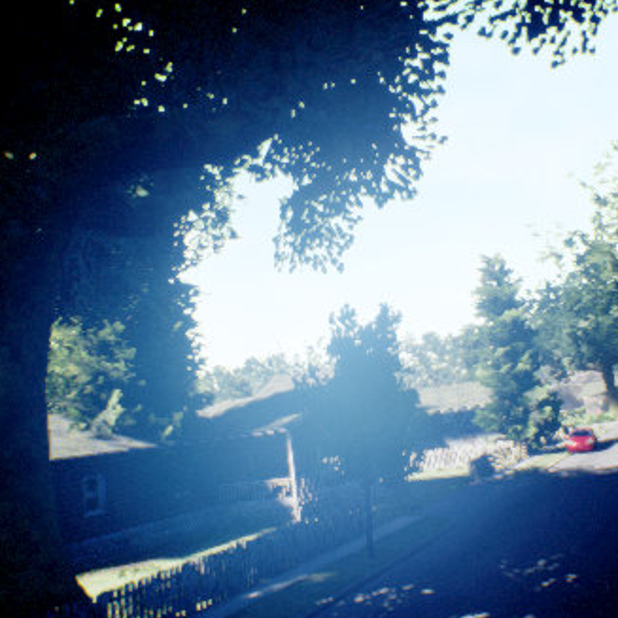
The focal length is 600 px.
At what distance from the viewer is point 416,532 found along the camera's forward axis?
70.0 feet

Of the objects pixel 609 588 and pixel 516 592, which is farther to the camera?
pixel 516 592

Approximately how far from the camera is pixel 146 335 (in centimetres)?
3276

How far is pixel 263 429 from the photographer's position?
30639 mm

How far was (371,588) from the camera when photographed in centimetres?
1537

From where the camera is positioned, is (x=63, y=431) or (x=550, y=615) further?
(x=63, y=431)

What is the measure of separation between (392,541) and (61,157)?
15.4m

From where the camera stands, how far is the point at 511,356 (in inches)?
1833

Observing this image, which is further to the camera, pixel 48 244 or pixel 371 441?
pixel 371 441

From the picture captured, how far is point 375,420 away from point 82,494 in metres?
14.2

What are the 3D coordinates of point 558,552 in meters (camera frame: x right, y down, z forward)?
(6.74, 6.57, 15.74)

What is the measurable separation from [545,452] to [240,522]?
25627 millimetres

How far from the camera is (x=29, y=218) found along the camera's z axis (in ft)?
48.7

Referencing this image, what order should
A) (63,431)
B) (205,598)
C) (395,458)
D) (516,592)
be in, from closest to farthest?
(516,592) < (205,598) < (395,458) < (63,431)

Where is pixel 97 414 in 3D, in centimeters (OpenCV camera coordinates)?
(-1046, 533, 3152)

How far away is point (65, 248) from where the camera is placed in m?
15.8

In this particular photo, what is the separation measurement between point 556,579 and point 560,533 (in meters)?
4.88

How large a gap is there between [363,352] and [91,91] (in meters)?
11.1

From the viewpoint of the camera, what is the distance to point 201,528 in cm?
3112

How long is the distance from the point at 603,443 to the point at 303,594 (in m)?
39.8

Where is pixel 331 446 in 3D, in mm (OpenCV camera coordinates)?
(728, 4053, 17760)

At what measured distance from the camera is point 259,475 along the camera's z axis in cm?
3549

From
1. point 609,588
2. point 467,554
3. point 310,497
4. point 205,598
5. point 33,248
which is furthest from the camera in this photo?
point 310,497
